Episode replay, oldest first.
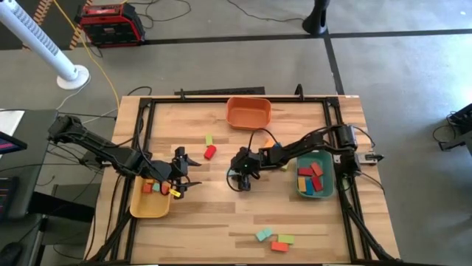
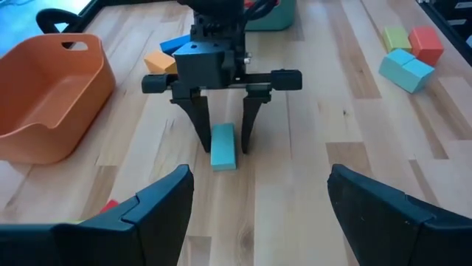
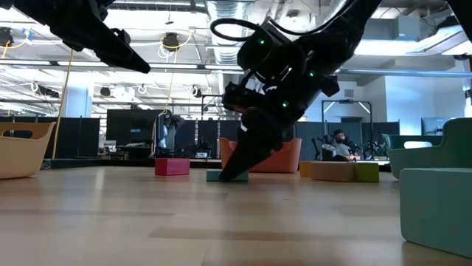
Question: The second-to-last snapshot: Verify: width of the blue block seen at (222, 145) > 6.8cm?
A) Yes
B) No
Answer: B) No

